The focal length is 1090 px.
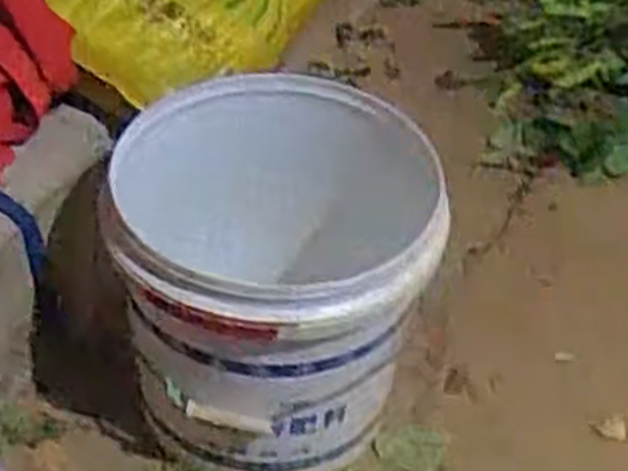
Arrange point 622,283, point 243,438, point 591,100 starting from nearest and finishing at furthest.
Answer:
point 243,438 → point 622,283 → point 591,100

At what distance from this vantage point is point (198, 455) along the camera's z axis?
904 millimetres

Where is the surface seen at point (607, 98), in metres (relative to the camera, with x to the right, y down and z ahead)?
(0.338, -0.157, 1.290)

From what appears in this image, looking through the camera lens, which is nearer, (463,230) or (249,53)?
(249,53)

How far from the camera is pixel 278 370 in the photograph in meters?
0.782

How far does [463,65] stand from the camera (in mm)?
1371

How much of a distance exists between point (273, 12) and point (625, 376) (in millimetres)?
454

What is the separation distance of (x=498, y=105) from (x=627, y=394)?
1.412ft

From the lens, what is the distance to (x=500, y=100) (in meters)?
1.307

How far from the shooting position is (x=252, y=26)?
91.2 cm

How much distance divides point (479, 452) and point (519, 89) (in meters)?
0.518

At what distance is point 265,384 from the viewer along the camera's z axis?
31.28 inches

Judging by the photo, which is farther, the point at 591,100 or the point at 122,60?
the point at 591,100

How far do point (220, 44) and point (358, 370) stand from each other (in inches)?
11.54

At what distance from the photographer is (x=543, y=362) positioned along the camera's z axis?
1.002 meters

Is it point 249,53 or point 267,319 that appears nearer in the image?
point 267,319

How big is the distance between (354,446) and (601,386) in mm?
241

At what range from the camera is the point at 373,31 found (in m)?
1.358

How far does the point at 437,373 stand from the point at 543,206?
27.9 cm

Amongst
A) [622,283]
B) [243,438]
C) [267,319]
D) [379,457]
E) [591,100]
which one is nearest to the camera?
[267,319]

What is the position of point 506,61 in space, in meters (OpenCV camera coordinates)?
(0.232, -0.210, 1.342)

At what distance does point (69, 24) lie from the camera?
90.5cm

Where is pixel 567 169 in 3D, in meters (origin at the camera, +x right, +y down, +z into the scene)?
(0.278, -0.072, 1.224)
